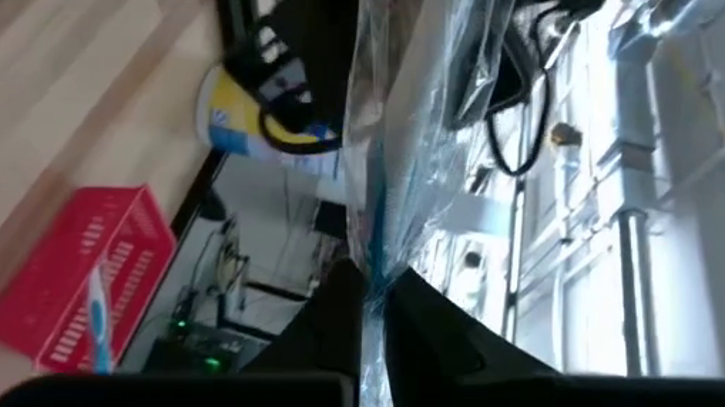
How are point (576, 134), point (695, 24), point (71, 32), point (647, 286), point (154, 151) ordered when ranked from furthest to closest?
point (576, 134) → point (695, 24) → point (647, 286) → point (154, 151) → point (71, 32)

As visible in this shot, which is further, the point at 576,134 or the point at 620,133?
the point at 576,134

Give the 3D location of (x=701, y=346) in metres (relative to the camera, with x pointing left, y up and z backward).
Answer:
(-1.984, -0.841, -2.862)

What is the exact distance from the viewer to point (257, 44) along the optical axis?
0.727 ft

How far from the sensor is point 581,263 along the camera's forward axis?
391.2 centimetres

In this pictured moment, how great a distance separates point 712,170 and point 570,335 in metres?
1.530

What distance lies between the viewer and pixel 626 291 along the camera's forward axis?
132.83 inches

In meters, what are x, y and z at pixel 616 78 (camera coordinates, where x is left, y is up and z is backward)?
(-2.183, 1.080, -4.150)

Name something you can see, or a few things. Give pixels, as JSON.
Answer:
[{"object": "clear-wrapped toothbrush packet", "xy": [406, 114]}]

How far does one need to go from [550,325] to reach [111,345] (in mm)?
4119

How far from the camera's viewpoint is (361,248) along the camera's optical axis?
3.72 inches

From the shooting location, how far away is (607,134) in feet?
13.386

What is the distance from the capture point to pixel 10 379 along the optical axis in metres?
0.338

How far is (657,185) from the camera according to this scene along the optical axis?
358.0 centimetres

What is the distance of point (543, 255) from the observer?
4402mm

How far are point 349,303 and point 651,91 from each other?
461.8 centimetres

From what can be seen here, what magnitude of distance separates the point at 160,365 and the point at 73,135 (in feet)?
9.008

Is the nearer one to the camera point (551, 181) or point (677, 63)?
point (677, 63)
